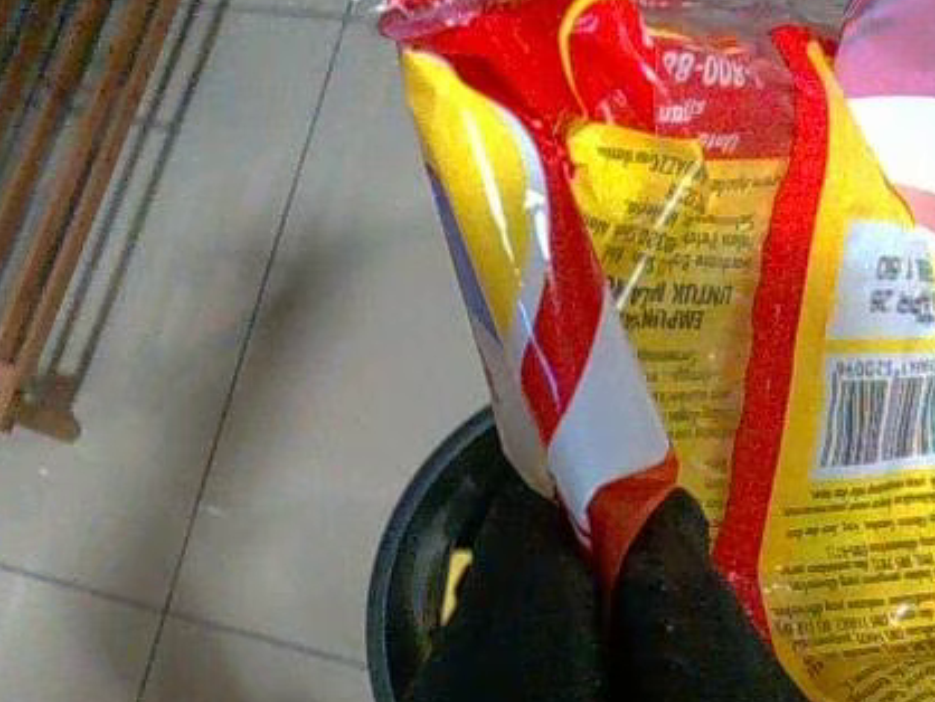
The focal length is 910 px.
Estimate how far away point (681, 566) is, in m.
0.07
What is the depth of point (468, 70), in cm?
8.4
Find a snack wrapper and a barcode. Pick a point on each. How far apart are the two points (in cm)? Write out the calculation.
Snack wrapper: pixel (851, 287), depth ≈ 12.5 cm
Barcode: pixel (882, 419), depth ≈ 12.9 cm
Difference across the image ≈ 1.9 cm
Depth difference = 12.9 - 12.5 = 0.4 cm
Distance = sqrt(difference across the image^2 + depth difference^2) = sqrt(1.9^2 + 0.4^2) = 1.9 cm
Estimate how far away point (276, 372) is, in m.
0.73
